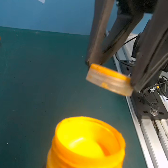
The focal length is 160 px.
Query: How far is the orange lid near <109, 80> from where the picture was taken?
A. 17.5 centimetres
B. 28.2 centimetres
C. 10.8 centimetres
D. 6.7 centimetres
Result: C
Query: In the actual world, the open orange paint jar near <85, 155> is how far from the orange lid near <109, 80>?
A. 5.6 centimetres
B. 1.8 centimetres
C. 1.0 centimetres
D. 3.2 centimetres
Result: A
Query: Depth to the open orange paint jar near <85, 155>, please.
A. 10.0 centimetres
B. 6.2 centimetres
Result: B
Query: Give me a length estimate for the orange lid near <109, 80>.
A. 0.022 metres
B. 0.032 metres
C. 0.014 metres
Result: B
